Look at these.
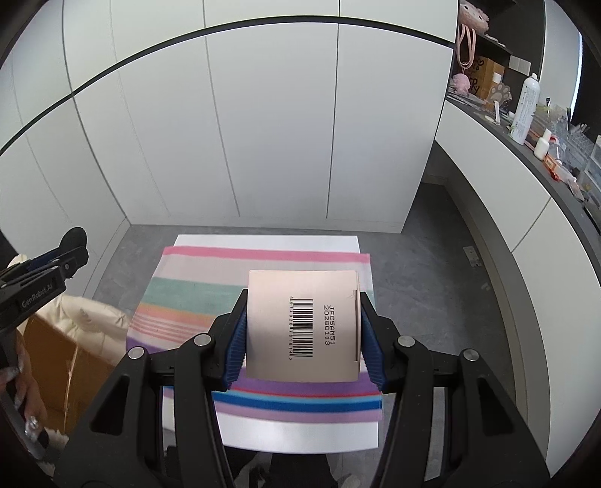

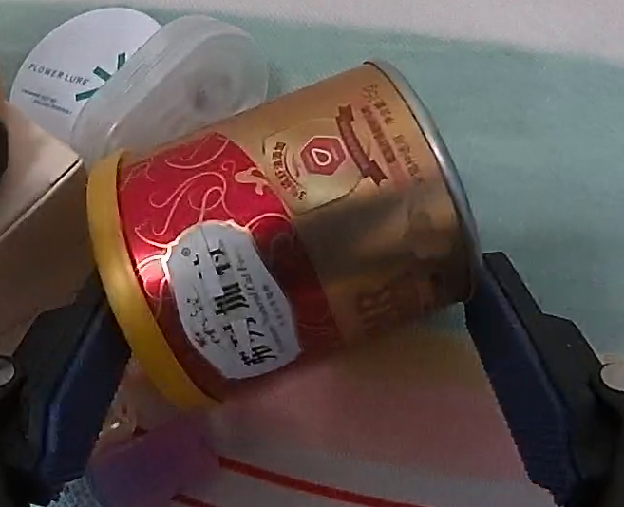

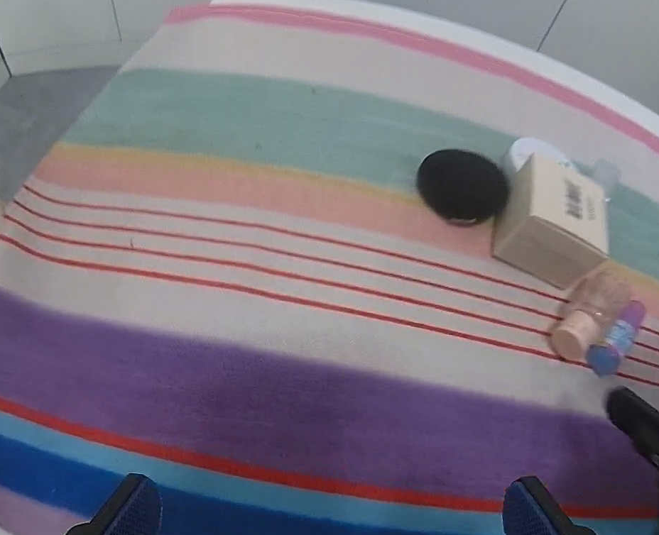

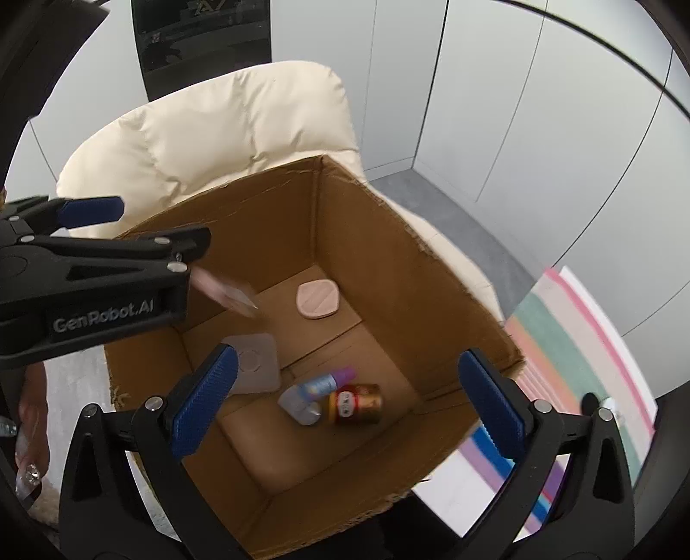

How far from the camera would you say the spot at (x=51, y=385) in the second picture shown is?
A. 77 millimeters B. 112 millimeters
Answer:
A
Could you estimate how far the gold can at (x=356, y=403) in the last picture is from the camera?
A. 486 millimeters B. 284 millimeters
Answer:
B
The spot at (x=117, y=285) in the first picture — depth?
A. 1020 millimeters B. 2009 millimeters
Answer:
A
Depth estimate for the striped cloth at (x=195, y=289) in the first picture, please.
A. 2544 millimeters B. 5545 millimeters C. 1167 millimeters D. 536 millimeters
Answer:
D
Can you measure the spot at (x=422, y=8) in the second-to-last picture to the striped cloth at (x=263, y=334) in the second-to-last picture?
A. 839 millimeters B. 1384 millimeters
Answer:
A
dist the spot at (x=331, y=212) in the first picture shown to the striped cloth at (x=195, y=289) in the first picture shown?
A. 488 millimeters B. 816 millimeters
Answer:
B
